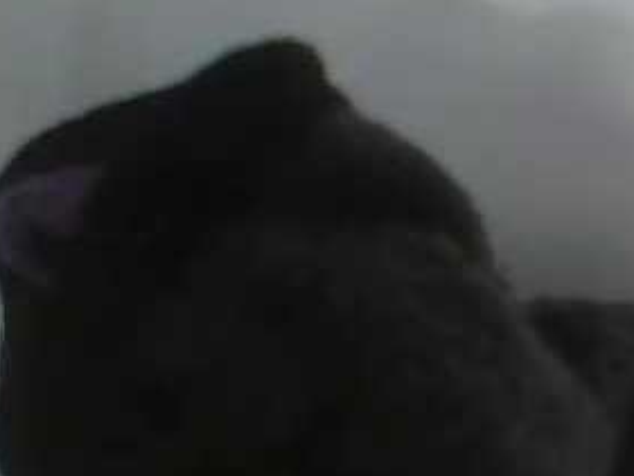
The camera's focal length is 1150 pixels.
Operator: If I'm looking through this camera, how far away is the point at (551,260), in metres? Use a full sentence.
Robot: Seen from the camera, the point at (551,260) lies at a depth of 0.151 m.
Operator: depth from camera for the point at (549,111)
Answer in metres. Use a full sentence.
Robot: Measured from the camera, the point at (549,111) is 0.145 m away.
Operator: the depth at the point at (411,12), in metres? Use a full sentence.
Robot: Measured from the camera, the point at (411,12) is 0.141 m away.
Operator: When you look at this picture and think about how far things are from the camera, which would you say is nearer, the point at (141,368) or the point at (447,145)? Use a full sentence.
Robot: The nearer to the camera, of the point at (141,368) and the point at (447,145), is the point at (141,368).
